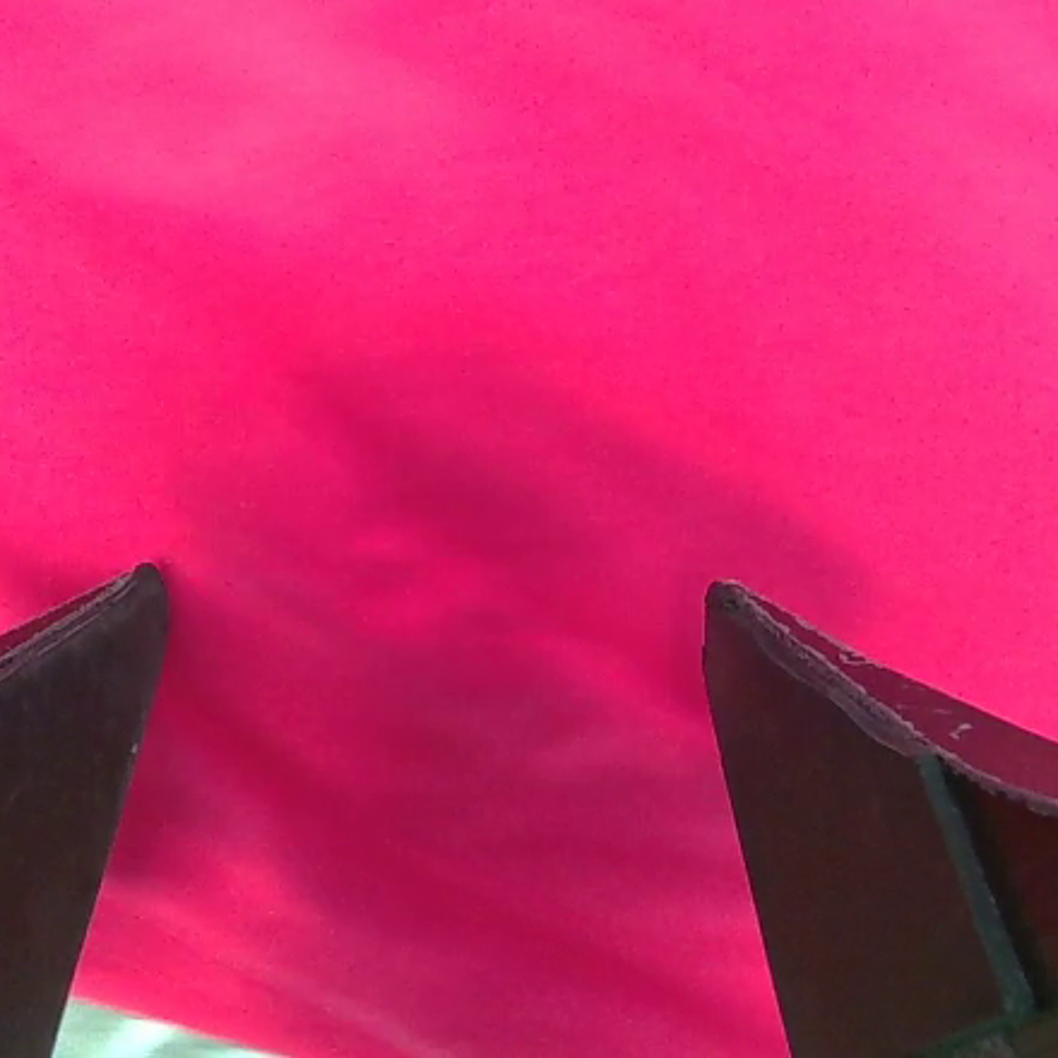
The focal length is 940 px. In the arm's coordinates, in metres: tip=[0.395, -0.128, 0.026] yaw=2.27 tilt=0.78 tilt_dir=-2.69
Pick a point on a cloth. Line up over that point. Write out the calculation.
Cloth: pixel (462, 282)
Spot straight below the gripper: (418, 583)
Offset right in the picture ≈ 0.007 m
Offset up in the picture ≈ 0.050 m
Picture right, in the arm's axes = (cos(yaw), sin(yaw)) = (cos(2.27), sin(2.27)) = (-0.644, 0.765)
Picture up, in the arm's axes = (-sin(yaw), cos(yaw)) = (-0.765, -0.644)
Move = offset right * picture right + offset up * picture up = 0.007 * (-0.644, 0.765) + 0.050 * (-0.765, -0.644) = (-0.043, -0.027) m
New position = tip + move = (0.395, -0.128) + (-0.043, -0.027) = (0.352, -0.155) m
Distance to move = sqrt((-0.043)^2 + (-0.027)^2) = 0.051 m
Lined up to begin with (within 0.02 m)? 0.051 >= 0.02, so no
